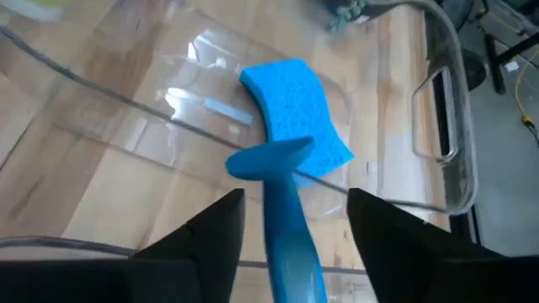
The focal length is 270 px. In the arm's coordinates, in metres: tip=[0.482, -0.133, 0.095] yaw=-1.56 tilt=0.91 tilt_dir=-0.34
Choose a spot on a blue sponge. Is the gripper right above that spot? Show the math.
Blue sponge: pixel (295, 114)
Spot straight below the gripper: (232, 237)
Offset right in the image ≈ 0.038 m
Offset up in the image ≈ 0.097 m
Image right, in the arm's axes = (cos(yaw), sin(yaw)) = (cos(-1.56), sin(-1.56)) = (0.011, -1.000)
Image up, in the arm's axes = (-sin(yaw), cos(yaw)) = (1.000, 0.011)
Move = offset right · image right + offset up · image up = 0.038 · (0.011, -1.000) + 0.097 · (1.000, 0.011) = (0.097, -0.037) m
Goal = tip + move = (0.482, -0.133) + (0.097, -0.037) = (0.579, -0.170) m
Length of the move = √(0.097² + (-0.037)²) = 0.104 m
Lined up (within 0.02 m)? 0.104 ≥ 0.02, so no
